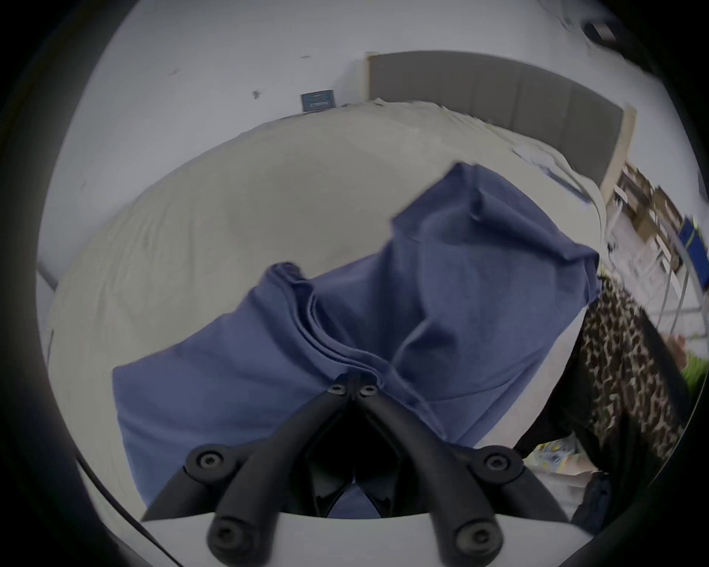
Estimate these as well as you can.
Given the point at (x=275, y=330) and the point at (x=278, y=109), return the one closer to the camera. Tell me briefly. -> Should be the point at (x=275, y=330).
Give the depth of the point at (x=183, y=291) relative to the camera. A rough figure will do. Tell me briefly. -> Looks like 7 inches.
The point at (x=455, y=299) or the point at (x=232, y=238): which one is farther away from the camera? Answer in a sentence. -> The more distant is the point at (x=232, y=238).
